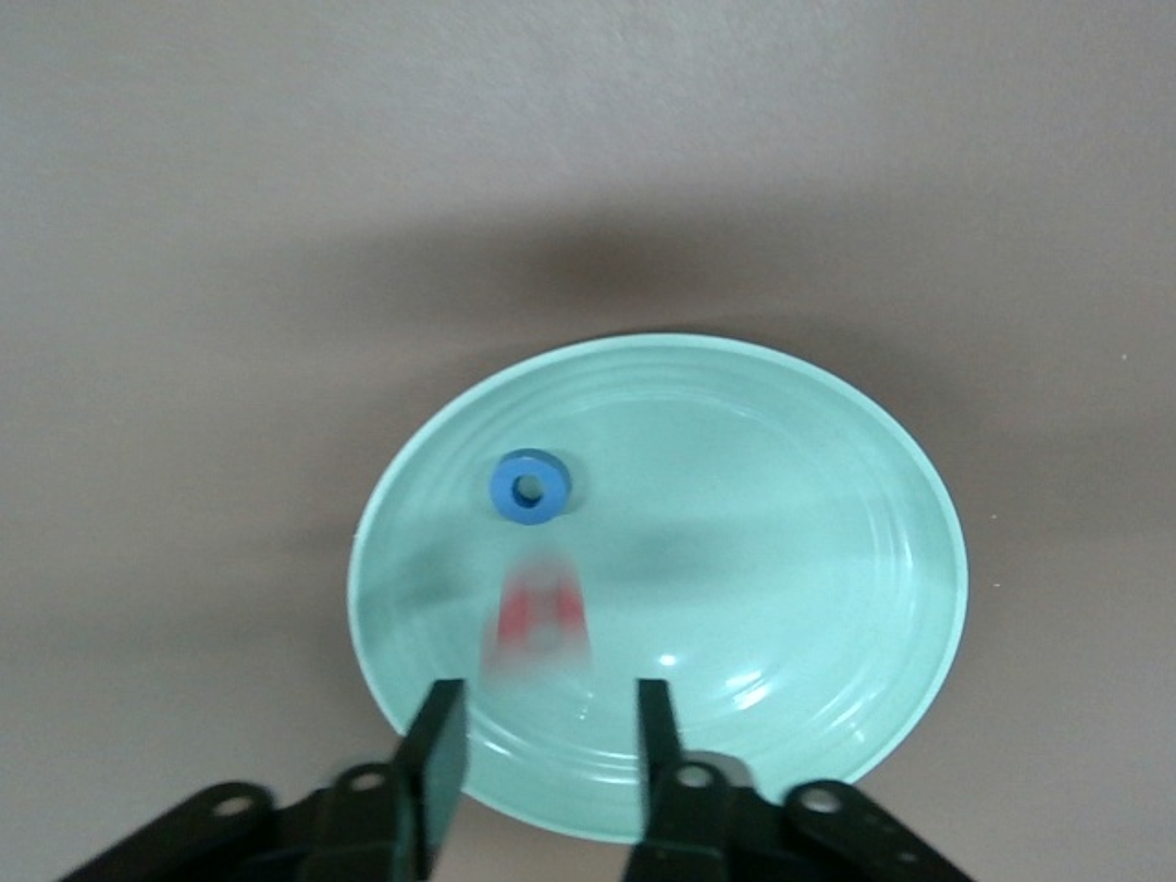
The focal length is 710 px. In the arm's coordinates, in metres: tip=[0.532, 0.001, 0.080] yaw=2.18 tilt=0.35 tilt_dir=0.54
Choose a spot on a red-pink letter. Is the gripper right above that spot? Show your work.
Red-pink letter: at (539, 616)
Going straight down, the gripper lands at: (567, 528)
Gap right in the picture ≈ -0.012 m
Gap up in the picture ≈ -0.036 m
Picture right, in the arm's axes = (cos(yaw), sin(yaw)) = (cos(2.18), sin(2.18)) = (-0.572, 0.820)
Picture up, in the arm's axes = (-sin(yaw), cos(yaw)) = (-0.820, -0.572)
Move = gap right × picture right + gap up × picture up = -0.012 × (-0.572, 0.820) + (-0.036) × (-0.820, -0.572) = (0.036, 0.011) m
Goal = tip + move = (0.532, 0.001) + (0.036, 0.011) = (0.568, 0.012) m
Length of the move = √(0.036² + 0.011²) = 0.038 m
Lined up (within 0.02 m)? 0.038 ≥ 0.02, so no
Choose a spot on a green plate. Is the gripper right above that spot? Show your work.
Green plate: at (829, 550)
Going straight down, the gripper lands at: (567, 528)
Gap right in the picture ≈ 0.089 m
Gap up in the picture ≈ -0.009 m
Picture right, in the arm's axes = (cos(yaw), sin(yaw)) = (cos(2.18), sin(2.18)) = (-0.572, 0.820)
Picture up, in the arm's axes = (-sin(yaw), cos(yaw)) = (-0.820, -0.572)
Move = gap right × picture right + gap up × picture up = 0.089 × (-0.572, 0.820) + (-0.009) × (-0.820, -0.572) = (-0.044, 0.078) m
Goal = tip + move = (0.532, 0.001) + (-0.044, 0.078) = (0.488, 0.079) m
Length of the move = √((-0.044)² + 0.078²) = 0.090 m
Lined up (within 0.02 m)? 0.090 ≥ 0.02, so no
